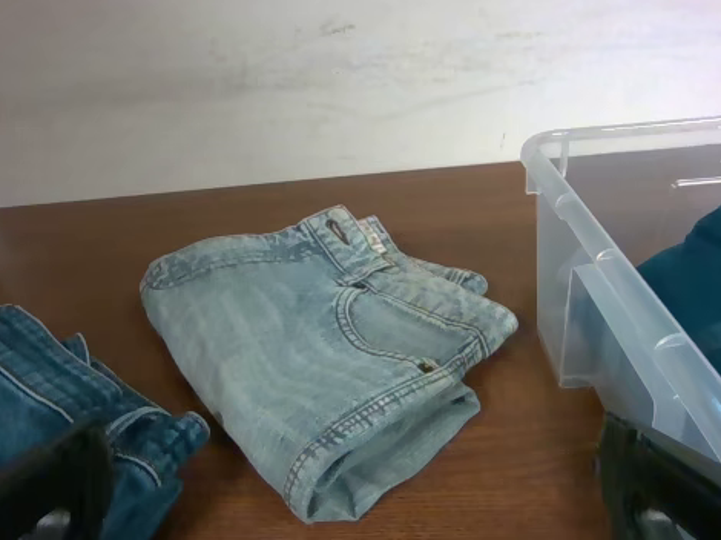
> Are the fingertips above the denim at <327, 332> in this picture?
no
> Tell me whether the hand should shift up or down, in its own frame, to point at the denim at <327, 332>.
down
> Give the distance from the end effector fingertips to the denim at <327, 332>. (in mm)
240
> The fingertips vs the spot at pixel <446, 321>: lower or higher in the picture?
lower
